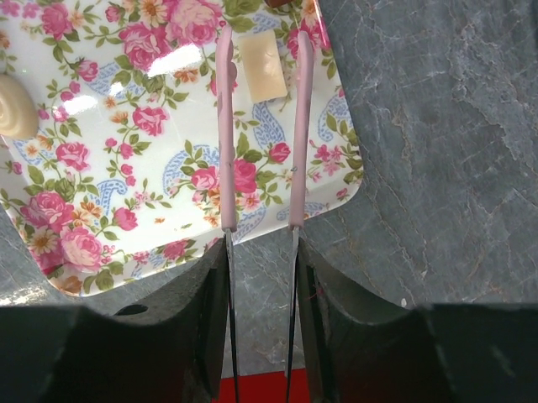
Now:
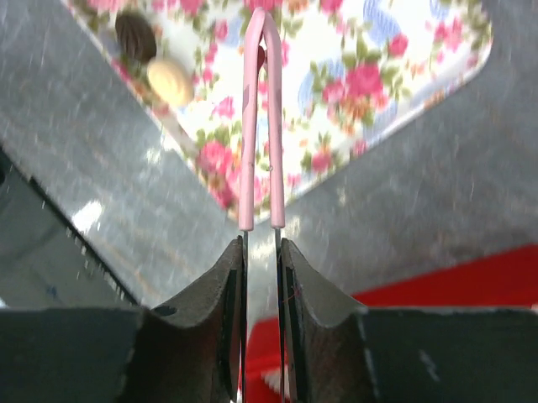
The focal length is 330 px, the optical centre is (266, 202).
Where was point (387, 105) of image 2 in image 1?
[256, 208]
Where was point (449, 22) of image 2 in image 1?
[330, 148]
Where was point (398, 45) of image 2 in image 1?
[280, 153]
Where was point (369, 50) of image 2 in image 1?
[250, 149]
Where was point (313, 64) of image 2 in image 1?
[188, 144]
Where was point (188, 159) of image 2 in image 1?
[9, 210]
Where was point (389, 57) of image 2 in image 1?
[268, 161]
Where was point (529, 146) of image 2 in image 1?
[373, 277]
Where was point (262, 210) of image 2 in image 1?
[94, 285]
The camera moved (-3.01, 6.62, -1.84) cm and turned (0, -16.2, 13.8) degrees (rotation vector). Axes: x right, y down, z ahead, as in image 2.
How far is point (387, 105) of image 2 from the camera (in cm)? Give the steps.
In image 1: (256, 208)
Lens distortion: small
With the camera's turn undone = (256, 208) rotated by (0, 16.2, -13.8) degrees = (352, 199)
Shift in y = 199 - 105 = 94 px
Pixels from centre = 199 - 202 = -3 px
Depth = (focal length * move down - pixels from centre * move ahead) / shift = (330 * 6.62 - (-3) * (-1.84)) / 94 = (2184.6 - 5.52) / 94 = 2179.08 / 94 = 23.2 cm
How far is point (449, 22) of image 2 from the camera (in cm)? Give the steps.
In image 1: (330, 148)
Lens distortion: small
With the camera's turn undone = (330, 148) rotated by (0, 16.2, -13.8) degrees = (417, 116)
Shift in y = 116 - 22 = 94 px
Pixels from centre = 116 - 202 = -86 px
Depth = (focal length * move down - pixels from centre * move ahead) / shift = (330 * 6.62 - (-86) * (-1.84)) / 94 = (2184.6 - 158.24) / 94 = 2026.36 / 94 = 21.6 cm
